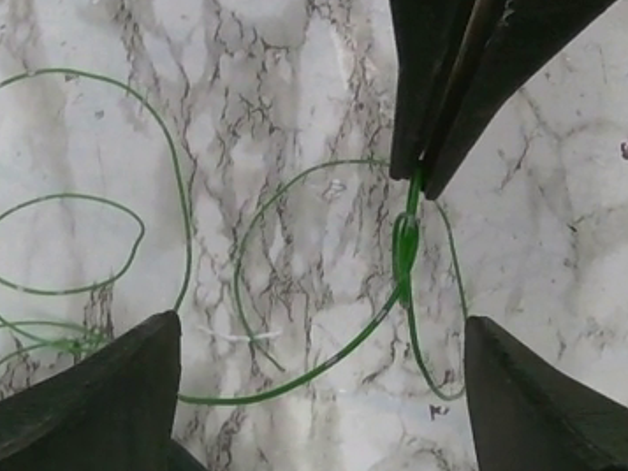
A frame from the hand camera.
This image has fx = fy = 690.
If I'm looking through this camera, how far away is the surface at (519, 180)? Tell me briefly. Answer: 32.4 centimetres, roughly.
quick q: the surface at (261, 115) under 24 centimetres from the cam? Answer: no
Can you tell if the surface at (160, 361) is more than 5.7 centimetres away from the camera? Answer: yes
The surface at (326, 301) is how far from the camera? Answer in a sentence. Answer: Its depth is about 33.0 centimetres.
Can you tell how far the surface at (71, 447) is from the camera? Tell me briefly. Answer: Somewhere near 9.2 centimetres.
